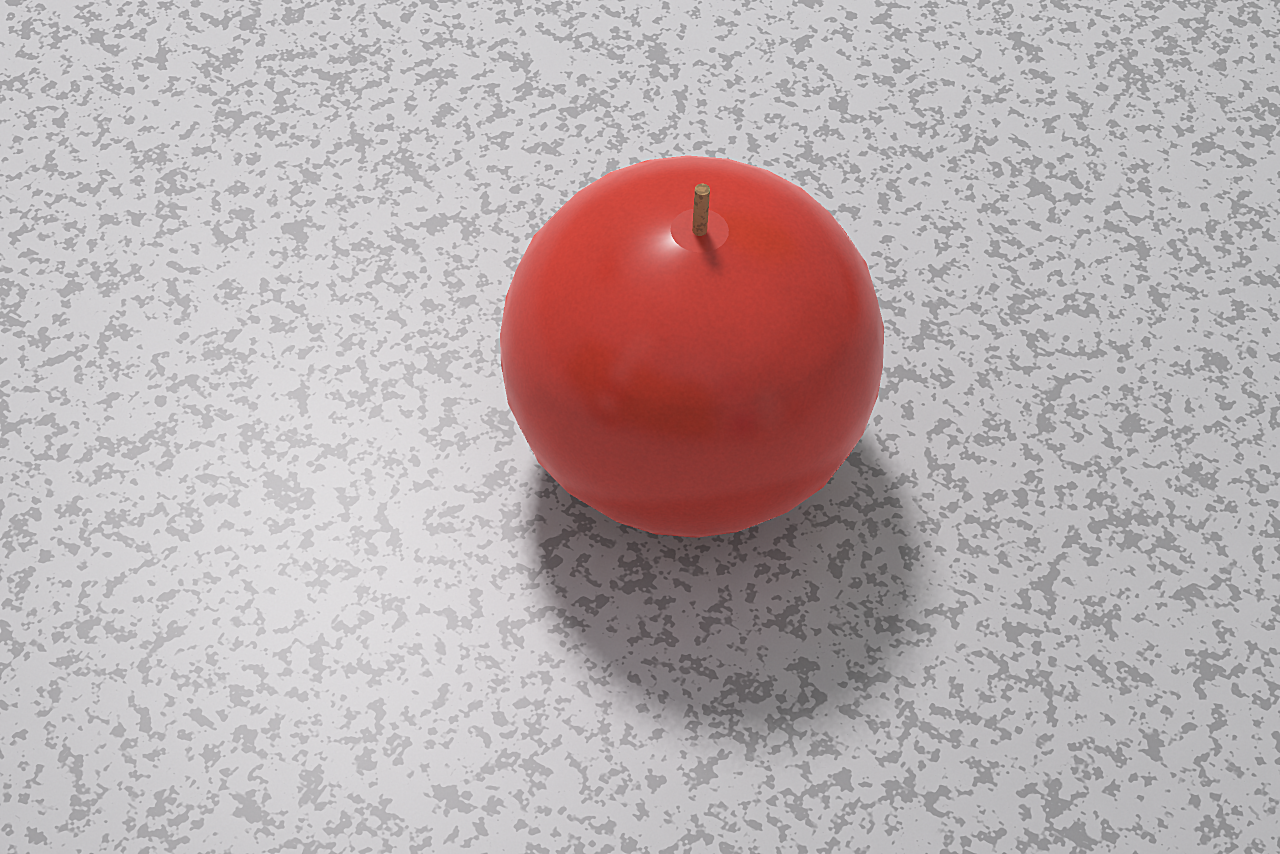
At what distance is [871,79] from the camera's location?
510 mm

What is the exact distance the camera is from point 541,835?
1.325 ft

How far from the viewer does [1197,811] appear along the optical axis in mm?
409

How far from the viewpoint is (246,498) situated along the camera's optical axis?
17.43 inches

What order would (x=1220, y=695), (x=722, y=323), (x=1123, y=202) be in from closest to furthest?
(x=722, y=323), (x=1220, y=695), (x=1123, y=202)

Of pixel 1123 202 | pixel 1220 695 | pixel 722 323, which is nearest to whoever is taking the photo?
pixel 722 323

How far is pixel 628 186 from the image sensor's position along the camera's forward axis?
1.351ft

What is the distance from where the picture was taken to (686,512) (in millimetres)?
409

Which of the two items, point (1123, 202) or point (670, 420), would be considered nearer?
point (670, 420)

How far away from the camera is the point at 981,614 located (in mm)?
432

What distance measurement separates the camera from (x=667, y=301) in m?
0.40

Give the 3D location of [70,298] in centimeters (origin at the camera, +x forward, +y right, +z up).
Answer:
(47.0, -11.1, 2.5)

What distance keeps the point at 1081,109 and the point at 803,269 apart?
130 millimetres

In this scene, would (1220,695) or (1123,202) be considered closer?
(1220,695)

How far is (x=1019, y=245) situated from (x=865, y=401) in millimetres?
86

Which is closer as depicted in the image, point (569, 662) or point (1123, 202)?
point (569, 662)

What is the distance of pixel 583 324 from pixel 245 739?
0.09 m

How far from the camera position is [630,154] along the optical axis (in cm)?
49.6

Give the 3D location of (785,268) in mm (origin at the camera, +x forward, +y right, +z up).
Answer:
(400, 24, 26)

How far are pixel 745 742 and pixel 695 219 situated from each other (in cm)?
9.1

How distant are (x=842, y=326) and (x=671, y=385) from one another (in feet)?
0.10

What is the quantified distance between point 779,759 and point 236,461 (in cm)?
11.6

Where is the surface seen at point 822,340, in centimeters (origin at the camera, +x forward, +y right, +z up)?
(40.1, 3.0, 1.4)
